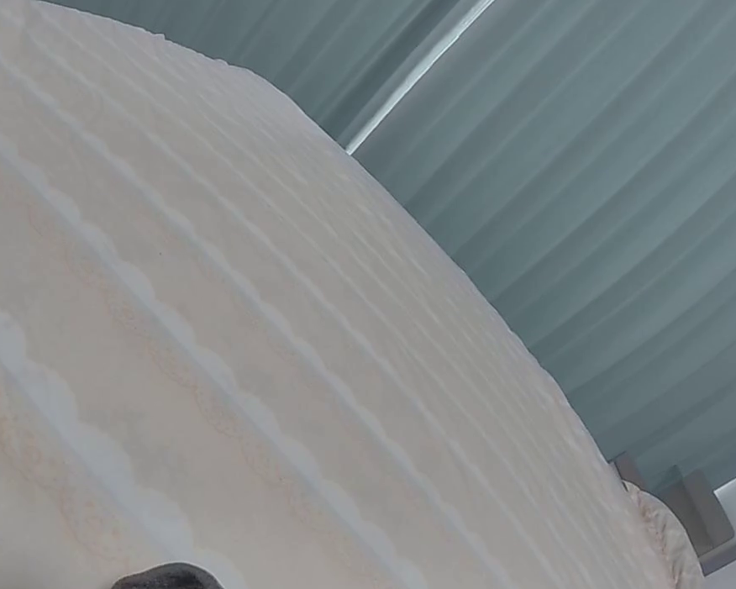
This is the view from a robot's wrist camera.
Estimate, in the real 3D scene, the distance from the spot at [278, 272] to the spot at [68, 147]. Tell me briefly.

I get 16.6 cm.

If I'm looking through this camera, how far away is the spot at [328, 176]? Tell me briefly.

71.4 cm.

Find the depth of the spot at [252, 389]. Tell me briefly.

Depth: 20.1 cm.

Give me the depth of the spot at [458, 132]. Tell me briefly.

It's 136.8 cm away.

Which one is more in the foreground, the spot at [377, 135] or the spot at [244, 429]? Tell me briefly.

That would be the spot at [244, 429].

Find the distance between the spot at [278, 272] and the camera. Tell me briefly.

31.4 cm from the camera.

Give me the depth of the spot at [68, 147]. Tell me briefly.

About 22.6 cm from the camera.

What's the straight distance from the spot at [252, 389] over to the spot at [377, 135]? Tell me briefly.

Roughly 132.6 cm in a straight line.

